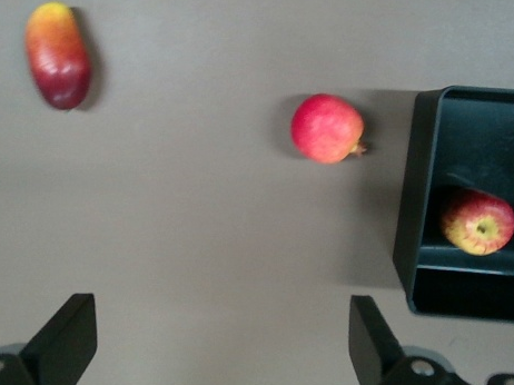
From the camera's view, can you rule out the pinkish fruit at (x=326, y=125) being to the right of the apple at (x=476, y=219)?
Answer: yes
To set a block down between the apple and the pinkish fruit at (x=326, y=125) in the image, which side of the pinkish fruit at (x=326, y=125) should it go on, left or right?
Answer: right
